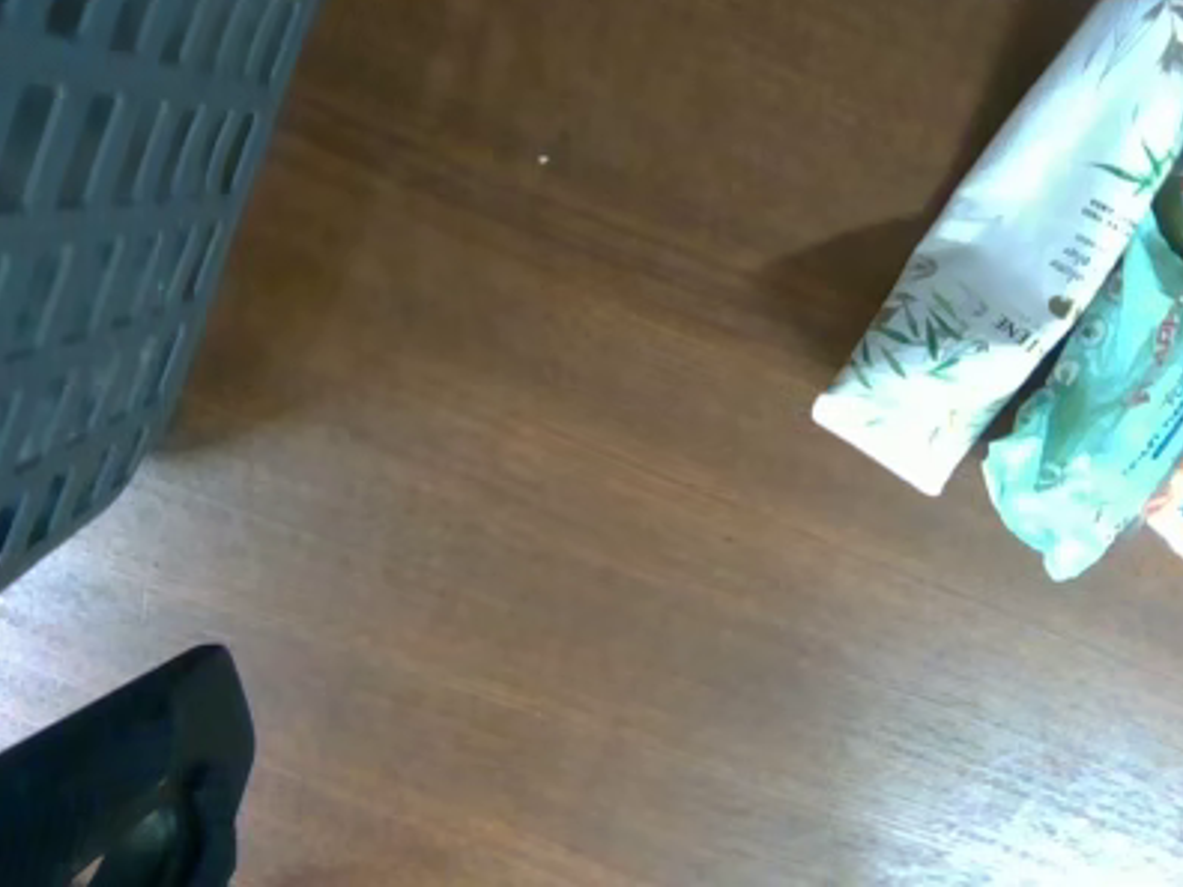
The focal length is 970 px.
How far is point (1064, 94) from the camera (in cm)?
32.8
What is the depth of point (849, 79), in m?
0.35
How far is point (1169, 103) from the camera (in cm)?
31.3
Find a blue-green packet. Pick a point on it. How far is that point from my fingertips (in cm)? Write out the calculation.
Where the fingertips would meet: at (724, 694), depth ≈ 9.5 cm
Blue-green packet: at (1166, 344), depth ≈ 32.9 cm
Forward = object depth − fingertip depth = 32.9 − 9.5 = 23.4 cm
Right of the fingertips ≈ 14.8 cm
Down from the fingertips ≈ -3.6 cm
Total distance = √(forward² + right² + down²) = √(23.4² + 14.8² + (-3.6)²) = 27.9 cm
